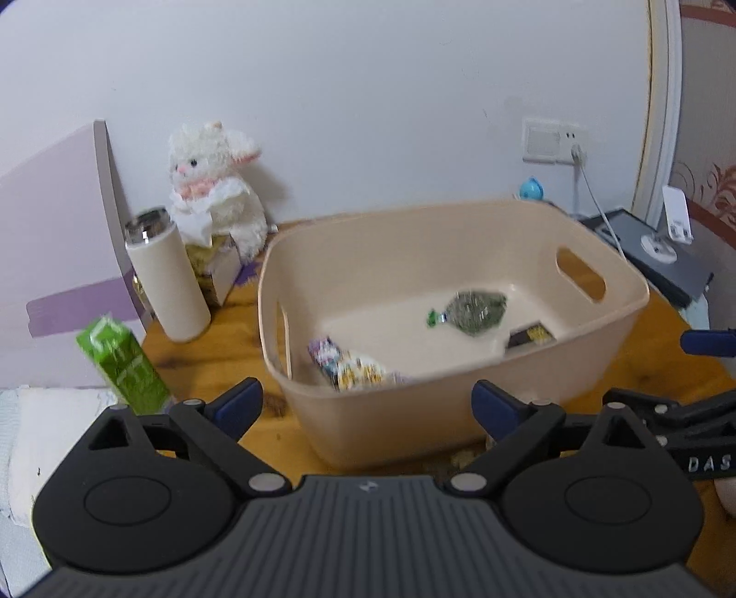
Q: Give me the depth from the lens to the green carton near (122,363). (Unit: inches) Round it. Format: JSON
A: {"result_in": 9}
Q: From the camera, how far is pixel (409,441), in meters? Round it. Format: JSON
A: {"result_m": 0.21}
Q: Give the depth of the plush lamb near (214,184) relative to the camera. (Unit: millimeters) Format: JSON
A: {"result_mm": 444}
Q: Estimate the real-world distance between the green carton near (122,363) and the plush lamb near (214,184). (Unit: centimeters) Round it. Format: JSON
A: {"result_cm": 31}
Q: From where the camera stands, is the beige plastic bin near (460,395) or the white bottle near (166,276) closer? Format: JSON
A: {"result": "beige plastic bin"}
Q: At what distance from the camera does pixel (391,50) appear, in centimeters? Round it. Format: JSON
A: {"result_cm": 46}
